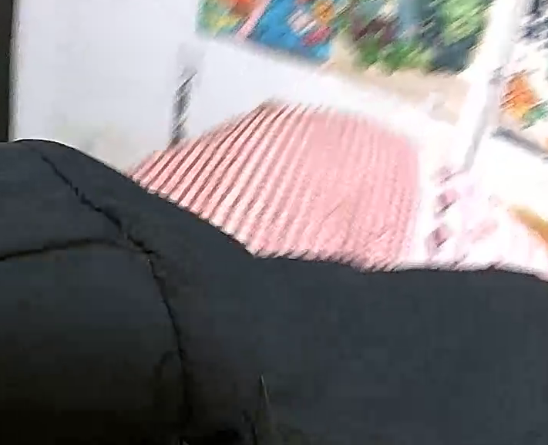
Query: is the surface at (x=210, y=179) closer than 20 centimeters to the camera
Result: No
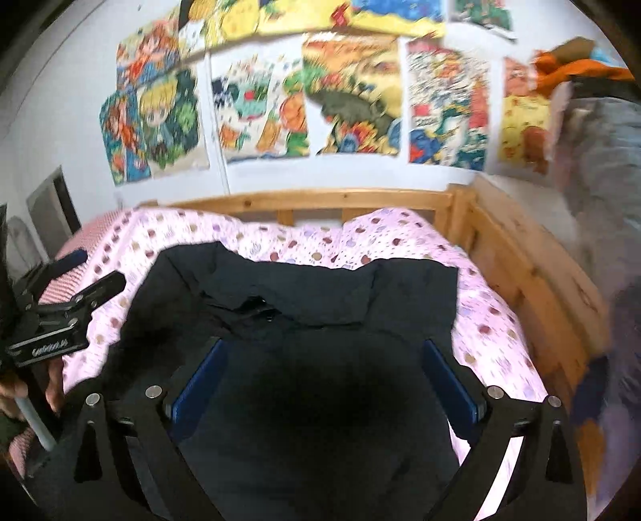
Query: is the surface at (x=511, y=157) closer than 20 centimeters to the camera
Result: No
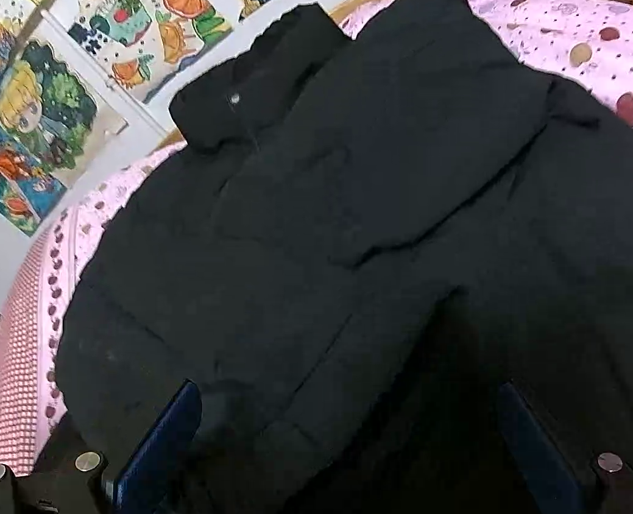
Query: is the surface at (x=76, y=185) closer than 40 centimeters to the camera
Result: No
